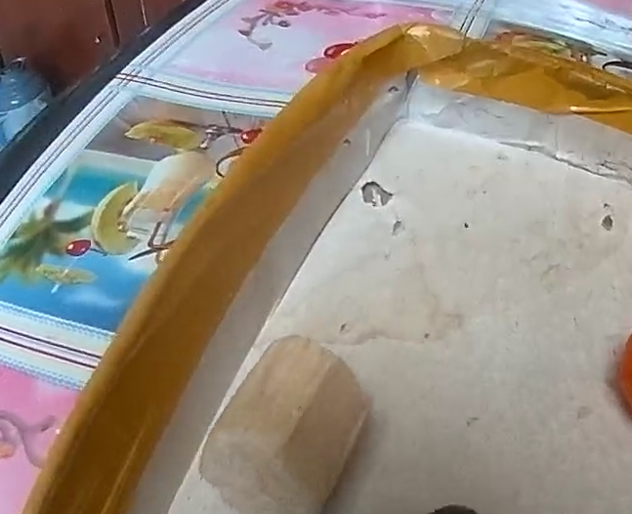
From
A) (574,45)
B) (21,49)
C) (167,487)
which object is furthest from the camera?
(21,49)

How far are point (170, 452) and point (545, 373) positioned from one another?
104mm

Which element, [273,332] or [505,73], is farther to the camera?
[505,73]

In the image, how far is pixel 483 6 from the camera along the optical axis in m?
0.355

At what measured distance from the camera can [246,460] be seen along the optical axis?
11.6cm

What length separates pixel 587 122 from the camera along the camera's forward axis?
209 mm

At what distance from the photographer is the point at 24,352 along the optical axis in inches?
7.04

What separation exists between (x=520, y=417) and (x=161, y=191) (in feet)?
0.511

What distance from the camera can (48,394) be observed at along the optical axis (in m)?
0.167

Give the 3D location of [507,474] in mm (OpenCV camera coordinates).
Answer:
(48, 54, 137)

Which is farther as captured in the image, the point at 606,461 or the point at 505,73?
the point at 505,73

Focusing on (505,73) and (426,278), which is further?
(505,73)

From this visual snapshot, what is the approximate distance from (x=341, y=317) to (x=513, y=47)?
0.393 ft

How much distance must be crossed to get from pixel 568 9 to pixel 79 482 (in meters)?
0.398

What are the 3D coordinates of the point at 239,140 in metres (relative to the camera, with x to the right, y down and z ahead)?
(-0.033, -0.050, 0.250)

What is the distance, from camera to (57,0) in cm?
128.7

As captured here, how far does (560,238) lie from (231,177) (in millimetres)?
114

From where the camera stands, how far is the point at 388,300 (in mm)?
178

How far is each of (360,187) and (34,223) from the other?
12.7cm

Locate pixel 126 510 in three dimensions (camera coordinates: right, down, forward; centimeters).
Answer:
(-4.3, 5.2, 11.8)

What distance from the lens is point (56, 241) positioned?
0.212 metres

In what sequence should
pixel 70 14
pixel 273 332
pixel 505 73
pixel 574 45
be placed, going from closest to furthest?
1. pixel 273 332
2. pixel 505 73
3. pixel 574 45
4. pixel 70 14

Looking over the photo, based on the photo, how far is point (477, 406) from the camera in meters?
0.152
